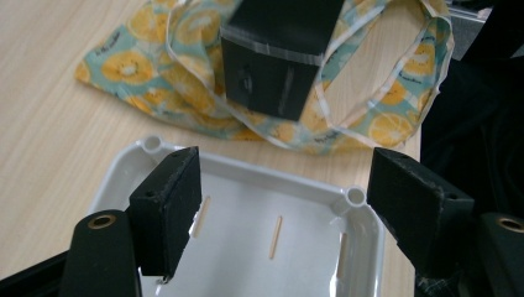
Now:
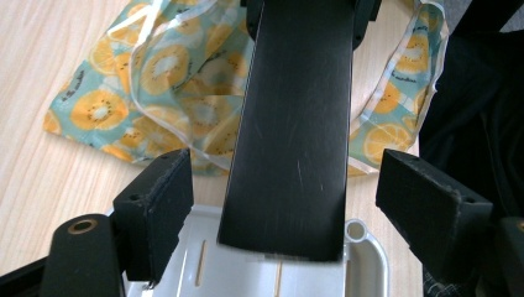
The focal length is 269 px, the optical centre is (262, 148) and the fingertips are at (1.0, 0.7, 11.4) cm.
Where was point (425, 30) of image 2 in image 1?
[433, 40]
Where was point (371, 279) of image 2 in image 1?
[366, 242]
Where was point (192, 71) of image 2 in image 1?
[221, 35]
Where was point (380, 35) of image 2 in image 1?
[391, 41]
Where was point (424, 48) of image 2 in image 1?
[430, 55]
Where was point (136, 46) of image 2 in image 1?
[175, 6]
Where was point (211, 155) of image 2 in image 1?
[232, 108]
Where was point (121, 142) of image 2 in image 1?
[144, 98]
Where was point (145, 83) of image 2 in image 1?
[179, 36]
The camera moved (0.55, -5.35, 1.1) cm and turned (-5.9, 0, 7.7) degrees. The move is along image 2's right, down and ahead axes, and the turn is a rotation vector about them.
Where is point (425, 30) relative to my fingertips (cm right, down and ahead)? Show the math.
Same point in image 1: (433, 40)
Lens distortion: small
Corrected for the turn = (433, 40) rotated by (5.9, 0, -7.7) degrees = (423, -17)
Parallax in y = -17 - 30 = -47 px
Pixels from centre = -17 - 148 = -165 px
Depth = (focal length * move down - pixels from centre * move ahead) / parallax = (269 * (-5.35) - (-165) * 1.1) / (-47) = (-1439.15 - (-181.5)) / (-47) = -1257.65 / (-47) = 26.8 cm
Right of the camera ≈ 16.5 cm
Down from the camera ≈ -11.9 cm
From the fingertips = (right, down, depth) - fingertips = (16.5, -11.9, 26.8) - (1.0, 0.7, 11.4) = (15.5, -12.6, 15.4) cm
Between the fingers? no
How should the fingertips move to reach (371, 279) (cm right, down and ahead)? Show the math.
Same point in image 1: (366, 242)
Lens distortion: small
Corrected for the turn = (366, 242) rotated by (5.9, 0, -7.7) degrees = (373, 198)
Parallax in y = 198 - 279 = -81 px
Pixels from centre = 198 - 148 = 50 px
Depth = (focal length * move down - pixels from centre * move ahead) / parallax = (269 * (-5.35) - 50 * 1.1) / (-81) = (-1439.15 - 55) / (-81) = -1494.15 / (-81) = 18.4 cm
Right of the camera = (x - centre x) * depth / focal length = (371 - 262) * 18.4 / 269 = 7.5 cm
Down from the camera = (y - centre y) * depth / focal length = (279 - 148) * 18.4 / 269 = 9.0 cm
From the fingertips = (right, down, depth) - fingertips = (7.5, 9.0, 18.4) - (1.0, 0.7, 11.4) = (6.5, 8.3, 7.0) cm
Between the fingers? no
